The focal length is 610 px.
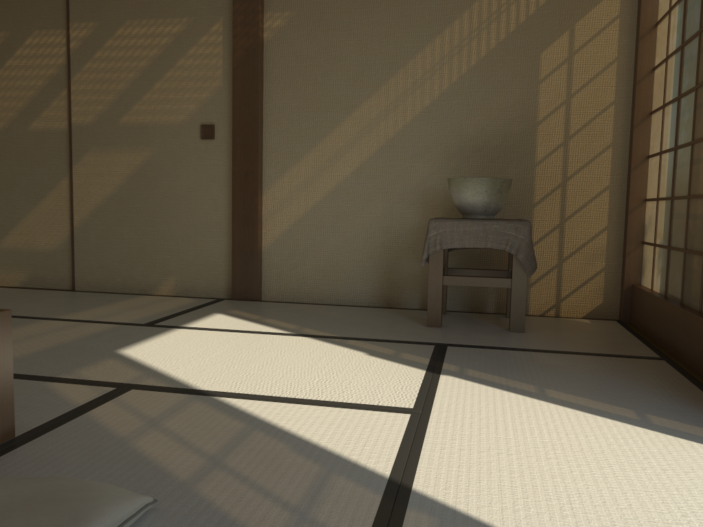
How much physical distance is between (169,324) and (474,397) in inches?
72.0

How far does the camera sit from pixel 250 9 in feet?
13.0

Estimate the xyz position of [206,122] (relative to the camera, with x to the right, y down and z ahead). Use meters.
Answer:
(-0.99, -0.97, 4.19)

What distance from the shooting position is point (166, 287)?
4.36 meters

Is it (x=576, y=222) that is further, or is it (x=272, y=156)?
(x=272, y=156)

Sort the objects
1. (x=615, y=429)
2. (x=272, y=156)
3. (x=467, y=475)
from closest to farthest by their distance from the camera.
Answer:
(x=467, y=475)
(x=615, y=429)
(x=272, y=156)

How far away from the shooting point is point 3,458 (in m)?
1.51

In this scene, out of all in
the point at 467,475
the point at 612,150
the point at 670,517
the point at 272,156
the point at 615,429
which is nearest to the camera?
the point at 670,517

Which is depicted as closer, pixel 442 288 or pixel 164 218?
pixel 442 288

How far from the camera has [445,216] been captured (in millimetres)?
3897

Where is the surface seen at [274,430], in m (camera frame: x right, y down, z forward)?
(-0.22, 0.48, 1.74)

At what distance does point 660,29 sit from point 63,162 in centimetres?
403

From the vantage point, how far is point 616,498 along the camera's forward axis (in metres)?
1.36

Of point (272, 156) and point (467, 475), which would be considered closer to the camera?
point (467, 475)

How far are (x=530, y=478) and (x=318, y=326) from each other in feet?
6.27

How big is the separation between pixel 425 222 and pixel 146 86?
2.17 metres

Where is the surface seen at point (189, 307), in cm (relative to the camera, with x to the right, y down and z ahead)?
(-101, 27, 382)

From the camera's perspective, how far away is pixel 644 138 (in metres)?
3.55

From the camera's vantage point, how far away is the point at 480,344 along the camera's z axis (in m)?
2.91

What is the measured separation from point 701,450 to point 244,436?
49.2 inches

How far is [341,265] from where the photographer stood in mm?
4065

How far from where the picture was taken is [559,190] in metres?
3.74

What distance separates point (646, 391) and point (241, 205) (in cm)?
276
